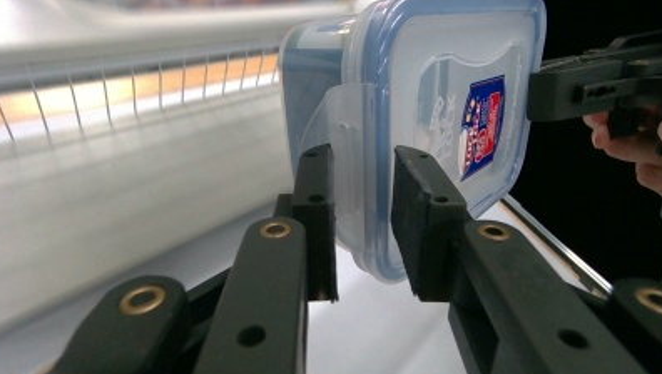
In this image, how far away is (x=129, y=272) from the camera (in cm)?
28.7

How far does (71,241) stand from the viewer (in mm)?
279

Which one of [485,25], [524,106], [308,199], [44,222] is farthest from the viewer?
[44,222]

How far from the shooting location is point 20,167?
0.301 meters

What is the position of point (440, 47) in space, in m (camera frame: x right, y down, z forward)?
(0.039, -0.049, 0.127)

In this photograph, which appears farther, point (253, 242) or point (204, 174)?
point (204, 174)

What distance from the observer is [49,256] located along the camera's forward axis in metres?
0.268

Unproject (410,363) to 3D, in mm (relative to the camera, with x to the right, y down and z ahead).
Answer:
(72, 159, 325)

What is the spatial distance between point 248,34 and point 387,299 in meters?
0.272

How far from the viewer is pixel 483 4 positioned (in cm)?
13.9

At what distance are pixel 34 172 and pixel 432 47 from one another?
1.093ft

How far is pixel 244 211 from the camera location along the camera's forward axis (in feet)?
1.149

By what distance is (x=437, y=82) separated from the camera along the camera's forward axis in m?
0.134

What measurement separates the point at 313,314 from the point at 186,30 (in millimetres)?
246

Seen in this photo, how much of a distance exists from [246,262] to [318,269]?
2.3cm

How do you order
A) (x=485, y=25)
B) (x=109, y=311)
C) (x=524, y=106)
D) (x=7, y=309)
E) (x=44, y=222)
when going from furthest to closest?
1. (x=44, y=222)
2. (x=7, y=309)
3. (x=524, y=106)
4. (x=485, y=25)
5. (x=109, y=311)

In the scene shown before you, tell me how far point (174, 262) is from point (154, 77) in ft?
0.685

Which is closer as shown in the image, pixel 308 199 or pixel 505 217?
pixel 308 199

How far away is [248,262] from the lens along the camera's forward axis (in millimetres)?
65

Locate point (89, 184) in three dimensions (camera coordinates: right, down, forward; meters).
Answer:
(-0.205, -0.002, 0.311)

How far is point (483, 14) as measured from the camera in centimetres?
14.2

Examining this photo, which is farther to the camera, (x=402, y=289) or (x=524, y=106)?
(x=402, y=289)

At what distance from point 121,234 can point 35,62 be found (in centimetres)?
18.8
